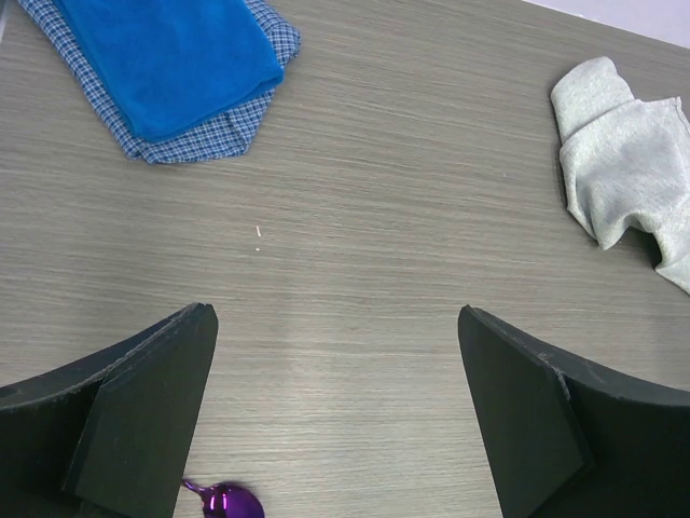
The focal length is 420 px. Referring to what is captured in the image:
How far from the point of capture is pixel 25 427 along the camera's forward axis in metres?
0.059

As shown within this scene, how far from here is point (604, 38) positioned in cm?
59.7

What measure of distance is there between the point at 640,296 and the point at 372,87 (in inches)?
16.05

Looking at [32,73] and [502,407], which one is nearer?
[502,407]

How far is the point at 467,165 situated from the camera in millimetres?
484

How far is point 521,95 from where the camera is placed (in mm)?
530

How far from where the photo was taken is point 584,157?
1.744 feet

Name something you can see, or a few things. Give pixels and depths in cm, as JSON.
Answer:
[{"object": "checked cloth", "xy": [195, 141], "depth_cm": 39.3}]

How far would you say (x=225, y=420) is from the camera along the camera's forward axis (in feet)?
1.180

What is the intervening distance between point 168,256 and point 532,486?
351mm

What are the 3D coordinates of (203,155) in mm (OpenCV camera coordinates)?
(-135, -99, 399)

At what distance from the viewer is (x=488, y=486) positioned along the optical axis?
16.08 inches

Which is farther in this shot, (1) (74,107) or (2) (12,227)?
(1) (74,107)

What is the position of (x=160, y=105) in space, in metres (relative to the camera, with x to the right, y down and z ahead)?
(-0.165, -0.139, 0.374)

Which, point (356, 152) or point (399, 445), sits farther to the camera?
point (356, 152)

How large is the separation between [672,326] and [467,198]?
0.307 m

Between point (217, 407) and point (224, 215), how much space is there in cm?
17.2

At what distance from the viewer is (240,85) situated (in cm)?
39.1
